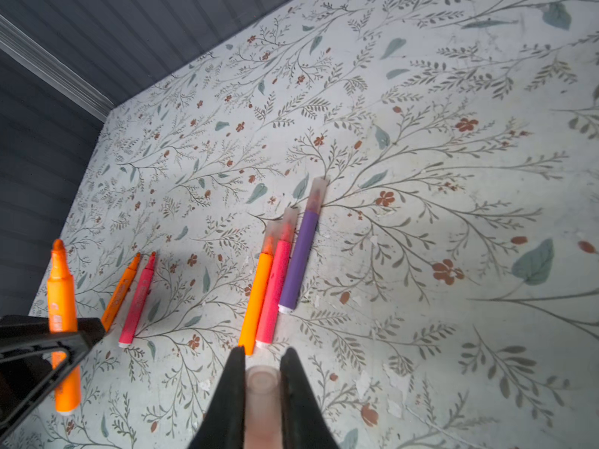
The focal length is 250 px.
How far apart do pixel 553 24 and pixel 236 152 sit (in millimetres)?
334

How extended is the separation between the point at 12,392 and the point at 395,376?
0.269 m

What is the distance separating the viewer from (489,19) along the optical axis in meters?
0.271

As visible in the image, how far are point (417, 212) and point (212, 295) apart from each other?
229 millimetres

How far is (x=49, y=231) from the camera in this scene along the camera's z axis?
531 millimetres

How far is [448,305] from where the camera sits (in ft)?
0.664

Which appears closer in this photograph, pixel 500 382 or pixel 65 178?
pixel 500 382

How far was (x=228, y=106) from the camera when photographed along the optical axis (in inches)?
16.04

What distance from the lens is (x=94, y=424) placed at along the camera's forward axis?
0.290 metres

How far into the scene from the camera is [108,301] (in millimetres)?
364

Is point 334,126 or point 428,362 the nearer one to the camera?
point 428,362

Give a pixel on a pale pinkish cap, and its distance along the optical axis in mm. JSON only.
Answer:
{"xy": [263, 388], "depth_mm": 71}

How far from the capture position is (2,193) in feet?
1.515

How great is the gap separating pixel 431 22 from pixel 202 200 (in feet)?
1.123

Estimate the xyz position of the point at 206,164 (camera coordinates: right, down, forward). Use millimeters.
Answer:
(-149, -88, 378)

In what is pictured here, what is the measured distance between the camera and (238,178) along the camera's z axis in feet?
1.110

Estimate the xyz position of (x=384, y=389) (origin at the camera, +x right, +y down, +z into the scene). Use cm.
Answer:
(6.1, 11.3, 19.8)

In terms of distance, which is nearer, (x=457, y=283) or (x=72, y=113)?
(x=457, y=283)
